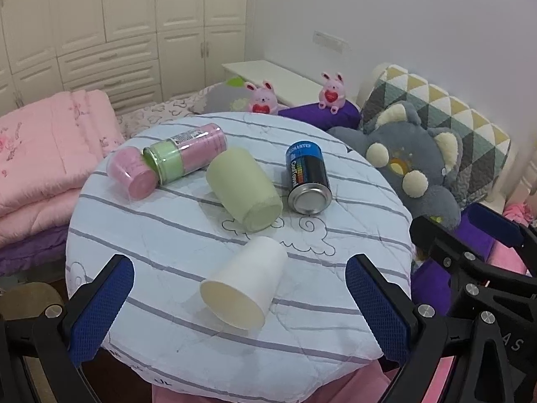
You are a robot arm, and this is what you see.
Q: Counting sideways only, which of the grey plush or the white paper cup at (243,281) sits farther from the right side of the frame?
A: the white paper cup
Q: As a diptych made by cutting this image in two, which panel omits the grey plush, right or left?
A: left
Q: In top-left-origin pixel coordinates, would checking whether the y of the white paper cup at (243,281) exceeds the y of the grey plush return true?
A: yes
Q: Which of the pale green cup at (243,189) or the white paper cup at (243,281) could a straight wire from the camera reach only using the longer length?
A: the pale green cup
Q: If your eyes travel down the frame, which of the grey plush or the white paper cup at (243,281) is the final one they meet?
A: the white paper cup
